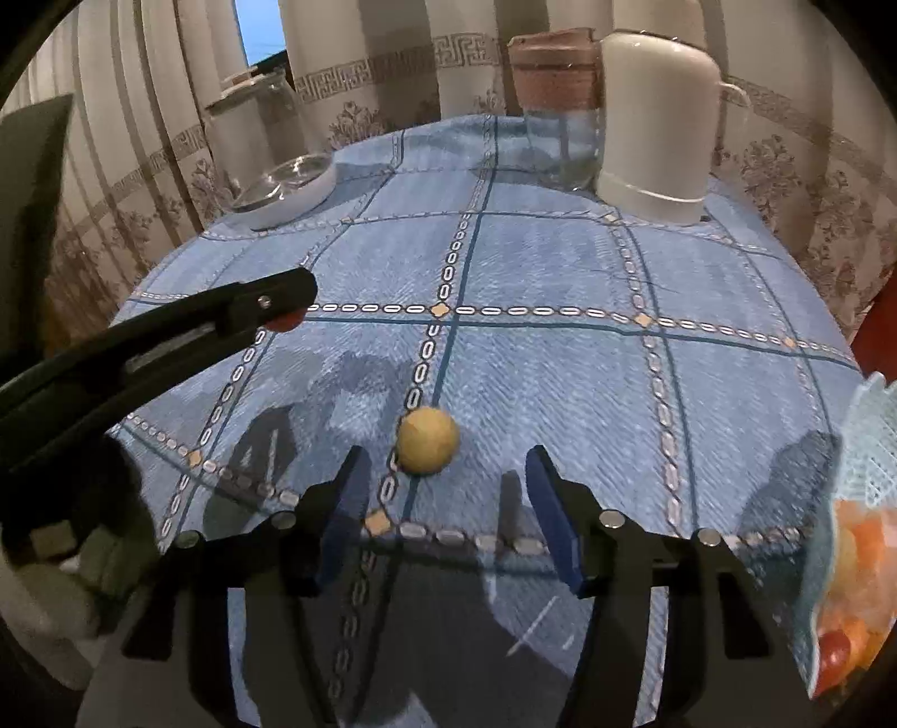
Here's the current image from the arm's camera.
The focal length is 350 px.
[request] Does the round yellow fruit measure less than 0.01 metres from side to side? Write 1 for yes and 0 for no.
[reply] 0
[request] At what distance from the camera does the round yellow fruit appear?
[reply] The camera is 0.135 metres from the round yellow fruit.
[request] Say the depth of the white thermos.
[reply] It's about 0.194 metres away.
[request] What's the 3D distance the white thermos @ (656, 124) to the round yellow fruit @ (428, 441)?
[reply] roughly 0.304 metres
